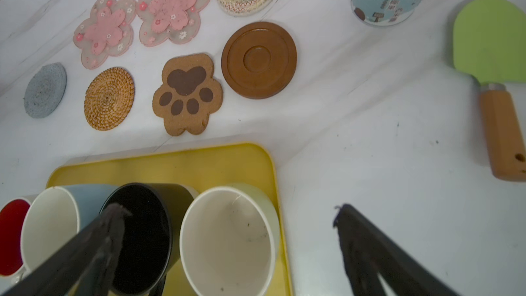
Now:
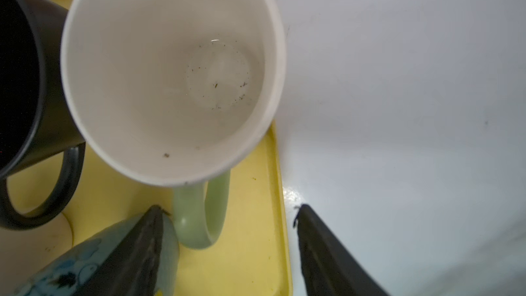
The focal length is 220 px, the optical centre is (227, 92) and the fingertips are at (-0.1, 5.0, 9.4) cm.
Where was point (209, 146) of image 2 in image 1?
[246, 282]
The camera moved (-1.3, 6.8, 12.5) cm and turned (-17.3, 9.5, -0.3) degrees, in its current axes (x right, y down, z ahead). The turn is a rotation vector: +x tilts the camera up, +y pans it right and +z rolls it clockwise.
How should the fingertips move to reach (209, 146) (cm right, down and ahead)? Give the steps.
Match in image 1: (246, 282)
Lens distortion: small, but non-square pixels can throw off triangulation
Depth by eye ≈ 10.3 cm
Right of the camera = (x − centre x) × depth / focal length = (209 − 227) × 10.3 / 220 = -0.8 cm
Down from the camera = (y − centre y) × depth / focal length = (146 − 92) × 10.3 / 220 = 2.5 cm
Offset = (right, down, depth) − fingertips = (-0.8, 2.5, 10.3) − (-0.1, 5.0, 9.4) = (-0.7, -2.5, 0.9) cm
Would the fingertips close on that exact spot? no
